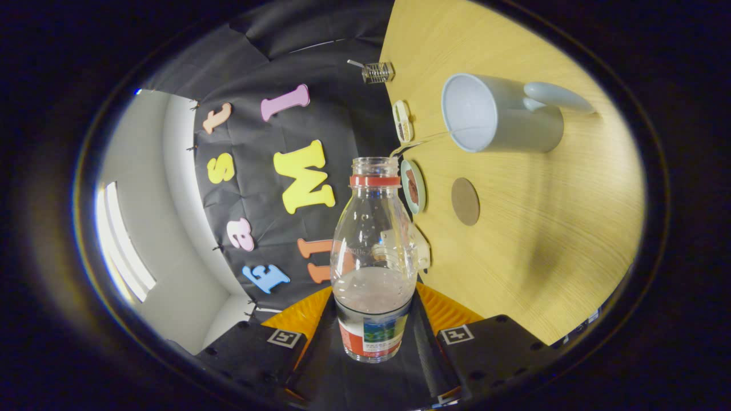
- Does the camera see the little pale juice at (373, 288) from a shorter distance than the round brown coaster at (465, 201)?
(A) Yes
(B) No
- (A)
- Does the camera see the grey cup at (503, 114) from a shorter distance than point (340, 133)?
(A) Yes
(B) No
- (A)
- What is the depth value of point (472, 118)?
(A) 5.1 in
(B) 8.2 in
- (A)
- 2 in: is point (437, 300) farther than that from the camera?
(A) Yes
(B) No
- (A)
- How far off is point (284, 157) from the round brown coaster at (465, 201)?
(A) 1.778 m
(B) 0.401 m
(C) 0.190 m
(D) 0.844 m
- (D)
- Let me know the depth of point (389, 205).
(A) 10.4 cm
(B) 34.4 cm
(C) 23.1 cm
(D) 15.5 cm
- (A)
